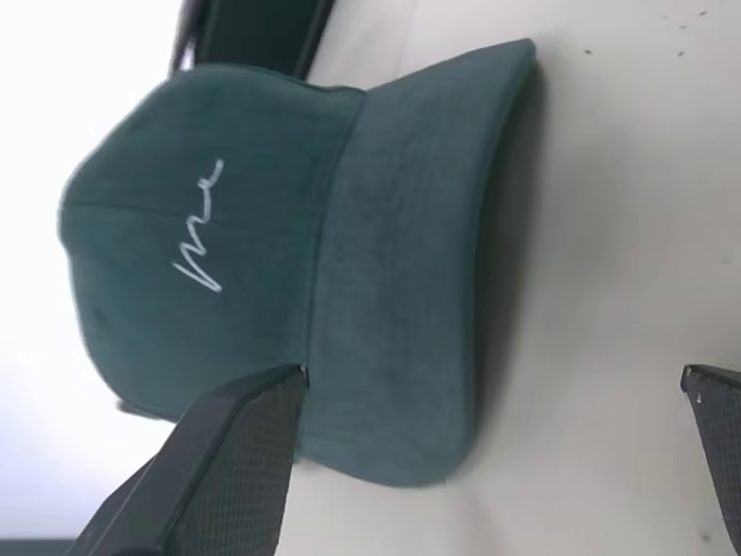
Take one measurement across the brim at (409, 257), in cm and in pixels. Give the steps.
Real size ≈ 14.8 cm
Edges: (374, 480), (441, 64)
Size in pixels = √((441 − 374)² + (480 − 64)²) = 421 px
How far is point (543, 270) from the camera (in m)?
0.164
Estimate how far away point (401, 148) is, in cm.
18.6
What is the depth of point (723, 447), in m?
0.088
